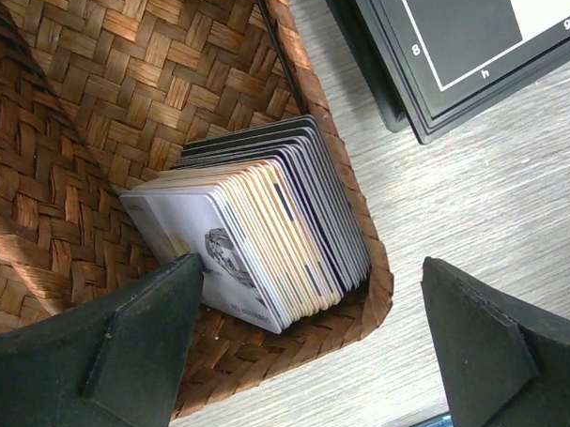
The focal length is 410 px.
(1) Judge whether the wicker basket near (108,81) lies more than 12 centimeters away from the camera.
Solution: yes
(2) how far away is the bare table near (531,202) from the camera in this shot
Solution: 20.7 centimeters
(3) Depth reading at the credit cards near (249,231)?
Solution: 12.7 centimeters
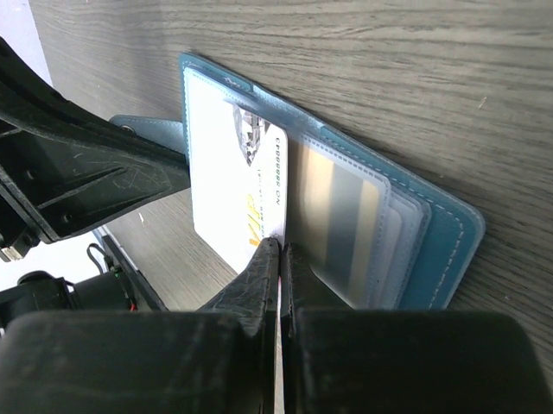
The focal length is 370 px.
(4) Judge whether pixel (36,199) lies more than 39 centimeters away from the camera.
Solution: no
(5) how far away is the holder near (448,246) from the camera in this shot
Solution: 9.8 centimeters
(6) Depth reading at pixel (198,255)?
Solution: 26.9 centimeters
